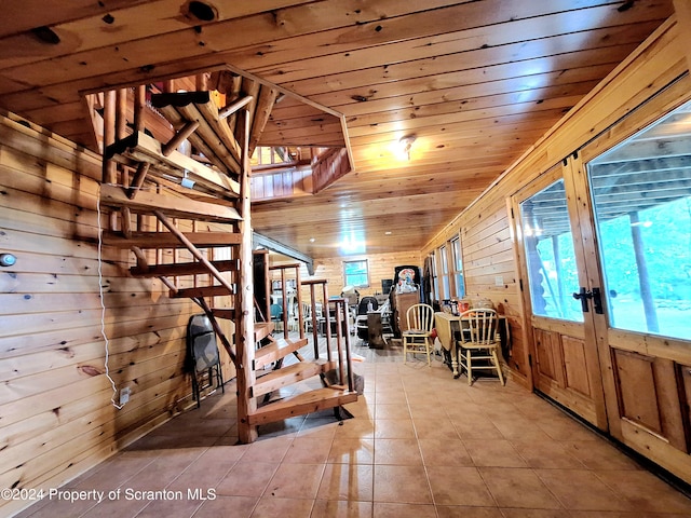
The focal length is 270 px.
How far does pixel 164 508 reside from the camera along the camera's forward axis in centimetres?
143

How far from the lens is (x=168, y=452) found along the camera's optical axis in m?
1.96

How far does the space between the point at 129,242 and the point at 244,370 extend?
1234 mm

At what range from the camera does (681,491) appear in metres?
1.35

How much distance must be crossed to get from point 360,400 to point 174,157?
2545 mm

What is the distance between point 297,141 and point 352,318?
6.63 meters

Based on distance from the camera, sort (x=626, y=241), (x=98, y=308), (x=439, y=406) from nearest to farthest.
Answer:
(x=626, y=241) → (x=98, y=308) → (x=439, y=406)

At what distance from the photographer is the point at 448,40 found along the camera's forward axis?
52.8 inches

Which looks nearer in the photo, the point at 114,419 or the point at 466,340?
the point at 114,419

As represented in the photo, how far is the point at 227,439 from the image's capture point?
6.86 feet

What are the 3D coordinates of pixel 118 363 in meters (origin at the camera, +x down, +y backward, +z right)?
(0.80, -2.09, -1.74)

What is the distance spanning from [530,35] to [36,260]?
297 centimetres

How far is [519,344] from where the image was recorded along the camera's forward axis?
115 inches

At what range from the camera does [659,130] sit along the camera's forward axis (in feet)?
4.66

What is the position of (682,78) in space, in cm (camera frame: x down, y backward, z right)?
(-84, -127, 156)

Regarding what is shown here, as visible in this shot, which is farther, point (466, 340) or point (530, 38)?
point (466, 340)

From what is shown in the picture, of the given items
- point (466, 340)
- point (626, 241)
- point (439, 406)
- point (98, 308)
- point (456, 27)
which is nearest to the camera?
point (456, 27)

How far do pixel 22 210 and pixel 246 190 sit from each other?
1282 mm

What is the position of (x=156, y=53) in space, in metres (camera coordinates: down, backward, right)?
(-0.97, -1.30, -0.90)

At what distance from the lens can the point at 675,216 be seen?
1.36m

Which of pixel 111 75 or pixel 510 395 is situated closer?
pixel 111 75

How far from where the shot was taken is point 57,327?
170cm

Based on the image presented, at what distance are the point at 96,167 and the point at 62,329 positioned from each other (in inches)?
46.6
